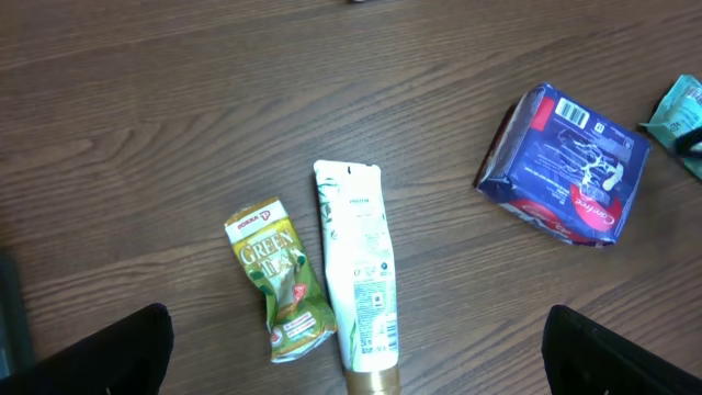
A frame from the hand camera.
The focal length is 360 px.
is it lined up with the green packet seen at (x=267, y=246) within 48 mm or not

no

I need the distance from the fingertips to the purple pack. Give it in millimetres. Use a full sentence.

The separation between the fingertips and the purple pack measures 309 mm.

Quick one: lateral offset from the jaws to the white tube, in millimetres? Use a full sentence.

The sideways correction needed to align the end effector with the white tube is 6 mm to the right.

Exercise: find the lateral displacement from the fingertips to the barcode seen at (x=568, y=110). Give it in millimetres. Use a full sentence.

Laterally, the barcode seen at (x=568, y=110) lies away from the gripper tips by 207 mm to the right.

How much further along its pointing direction must the tool tip go to reach the level of the green packet seen at (x=267, y=246), in millimetres? Use a full sentence.

Ignoring sideways offset, the green packet seen at (x=267, y=246) is ahead of the fingertips along the gripper's axis by 181 mm.

